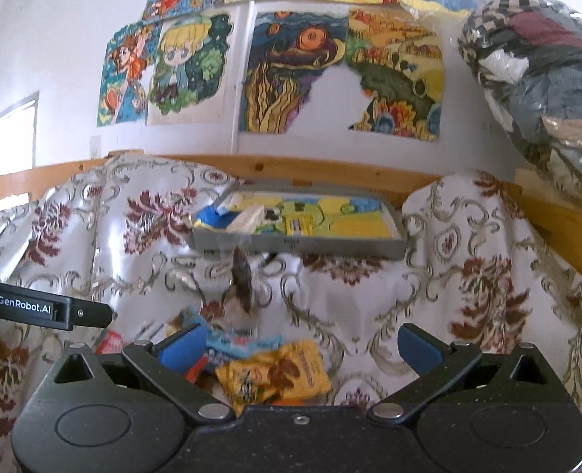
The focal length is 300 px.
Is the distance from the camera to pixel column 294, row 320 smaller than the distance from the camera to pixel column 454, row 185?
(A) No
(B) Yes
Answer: B
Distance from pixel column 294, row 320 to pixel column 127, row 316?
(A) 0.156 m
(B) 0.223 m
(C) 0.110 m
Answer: B
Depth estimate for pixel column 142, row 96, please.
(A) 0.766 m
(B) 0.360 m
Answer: A
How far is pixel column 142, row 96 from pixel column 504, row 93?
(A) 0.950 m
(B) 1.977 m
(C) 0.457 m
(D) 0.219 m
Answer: A
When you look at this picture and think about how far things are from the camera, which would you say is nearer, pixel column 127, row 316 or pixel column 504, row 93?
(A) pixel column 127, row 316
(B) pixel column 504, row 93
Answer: A
